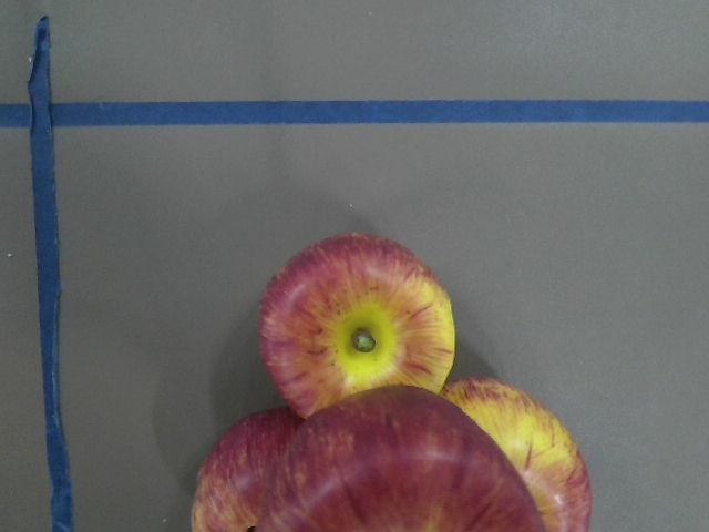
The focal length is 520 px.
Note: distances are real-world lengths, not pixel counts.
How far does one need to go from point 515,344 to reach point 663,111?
12.0cm

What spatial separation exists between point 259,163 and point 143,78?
0.059 meters

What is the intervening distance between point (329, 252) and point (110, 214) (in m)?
0.107

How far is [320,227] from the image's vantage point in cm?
22.0

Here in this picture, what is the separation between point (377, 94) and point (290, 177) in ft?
0.166

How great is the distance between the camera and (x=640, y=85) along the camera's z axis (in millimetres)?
223

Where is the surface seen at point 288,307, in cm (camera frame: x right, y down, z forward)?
(-2.1, 1.2, 16.5)

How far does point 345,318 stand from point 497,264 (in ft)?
0.297

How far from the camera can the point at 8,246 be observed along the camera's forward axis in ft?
0.705

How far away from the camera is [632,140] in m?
0.225

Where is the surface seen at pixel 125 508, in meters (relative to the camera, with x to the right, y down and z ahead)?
(-0.100, 0.104, 0.224)

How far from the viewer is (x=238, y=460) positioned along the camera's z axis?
0.577 ft

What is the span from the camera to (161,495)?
8.85 inches

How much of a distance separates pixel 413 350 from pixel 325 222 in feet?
0.254

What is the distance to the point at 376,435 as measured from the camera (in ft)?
0.433

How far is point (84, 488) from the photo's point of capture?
8.78 inches

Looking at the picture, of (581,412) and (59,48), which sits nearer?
(59,48)

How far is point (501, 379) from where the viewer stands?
228 mm

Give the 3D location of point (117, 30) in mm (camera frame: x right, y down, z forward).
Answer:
(-98, -98, 212)
